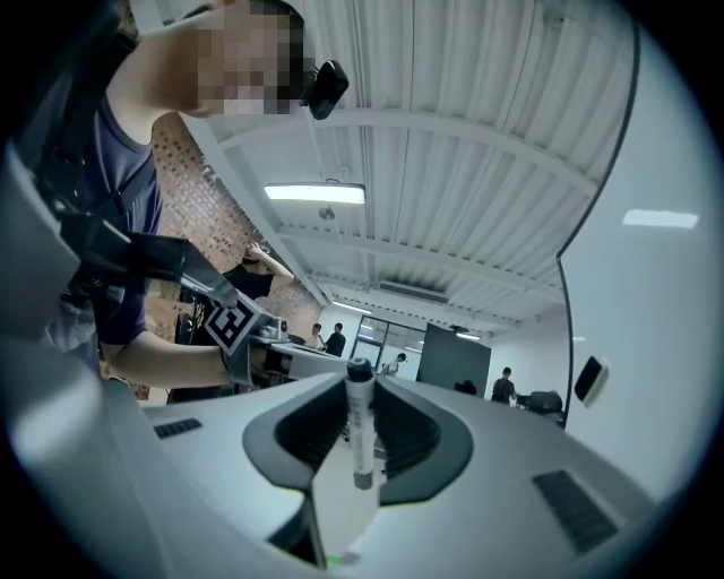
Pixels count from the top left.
Between the point at (298, 299) and the point at (394, 147), how far is it, in m? Format: JSON
=> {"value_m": 3.84}
Work out how far the point at (482, 369) is from the camera's viewpoint. (Unit: m) Format: JSON
=> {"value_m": 1.73}
How far from the camera would you say the point at (298, 299) is, in m? Format: JSON
=> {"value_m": 4.22}
For this photo, is the point at (442, 379) or the point at (354, 300) closer to the camera? Format: JSON
=> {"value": "point at (442, 379)"}
depth from camera for the point at (268, 338)
(Unit: m) Format: JSON
=> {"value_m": 0.20}
